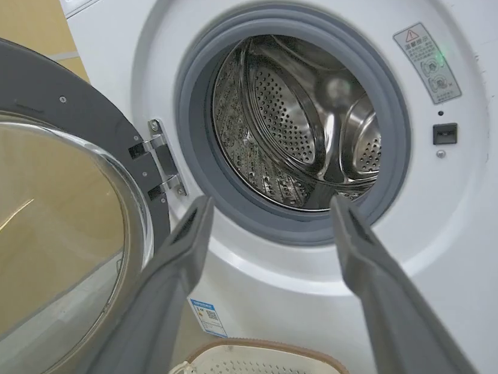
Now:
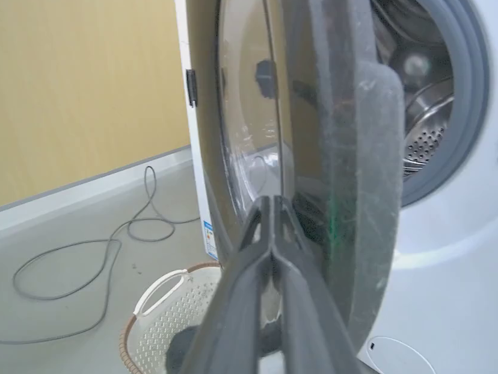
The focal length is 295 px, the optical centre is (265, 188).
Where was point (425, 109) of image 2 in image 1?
[361, 123]
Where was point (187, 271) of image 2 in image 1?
[187, 362]
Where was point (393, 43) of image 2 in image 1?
[312, 76]
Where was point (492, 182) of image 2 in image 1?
[440, 176]
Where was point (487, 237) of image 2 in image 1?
[456, 228]
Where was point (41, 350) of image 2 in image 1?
out of view
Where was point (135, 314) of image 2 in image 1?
out of view
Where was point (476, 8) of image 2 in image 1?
[364, 35]
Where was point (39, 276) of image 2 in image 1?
out of view
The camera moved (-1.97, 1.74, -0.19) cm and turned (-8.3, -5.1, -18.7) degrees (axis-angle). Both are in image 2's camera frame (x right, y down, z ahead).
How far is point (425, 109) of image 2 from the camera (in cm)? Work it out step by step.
Same point in image 1: (361, 123)
Lens distortion: small
Without the rotation = (361, 123) rotated by (8.3, 5.1, 18.7) degrees = (419, 116)
Shift in y = 116 - 109 = 7 px, too small to triangulate
Depth by eye ≈ 65.5 cm
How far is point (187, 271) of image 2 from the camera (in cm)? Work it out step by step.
Same point in image 1: (187, 362)
Lens distortion: small
Without the rotation = (187, 362) rotated by (8.3, 5.1, 18.7) degrees = (178, 279)
Shift in x = 178 - 187 = -9 px, too small to triangulate
Depth by eye ≈ 57.3 cm
